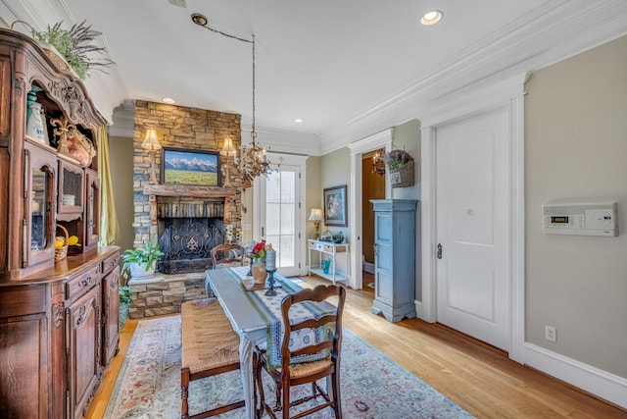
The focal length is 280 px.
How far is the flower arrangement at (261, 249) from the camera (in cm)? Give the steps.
Edge pixels: (266, 241), (253, 261)
Physical size: about 21.0 cm
Size in the image = sqrt((266 - 253)^2 + (261 - 241)^2) = 24 px
Distance = focal length * physical size / size in the image = 280 * 21.0 / 24 = 245.0 cm
